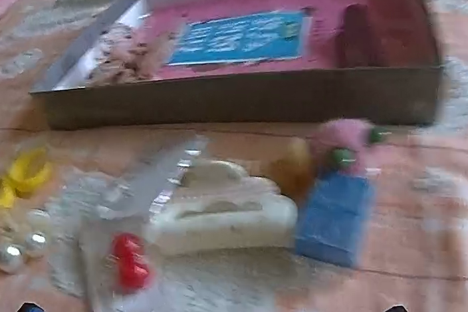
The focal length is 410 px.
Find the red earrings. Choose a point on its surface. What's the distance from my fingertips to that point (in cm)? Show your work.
Where the fingertips would meet: at (216, 309), depth ≈ 12.9 cm
Red earrings: at (130, 265), depth ≈ 20.0 cm
Ahead = object depth − fingertip depth = 20.0 − 12.9 = 7.1 cm
Right of the fingertips ≈ -4.3 cm
Down from the fingertips ≈ -0.2 cm
Straight-line distance = √(ahead² + right² + down²) = √(7.1² + (-4.3)² + (-0.2)²) = 8.3 cm
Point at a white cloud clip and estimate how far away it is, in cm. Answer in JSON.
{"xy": [223, 209], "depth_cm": 20.4}
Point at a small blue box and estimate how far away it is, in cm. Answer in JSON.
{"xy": [333, 218], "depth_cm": 18.2}
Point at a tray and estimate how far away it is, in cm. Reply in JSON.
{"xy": [236, 102], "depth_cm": 25.2}
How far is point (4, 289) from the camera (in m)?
0.232
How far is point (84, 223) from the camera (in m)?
0.246
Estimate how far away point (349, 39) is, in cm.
27.3
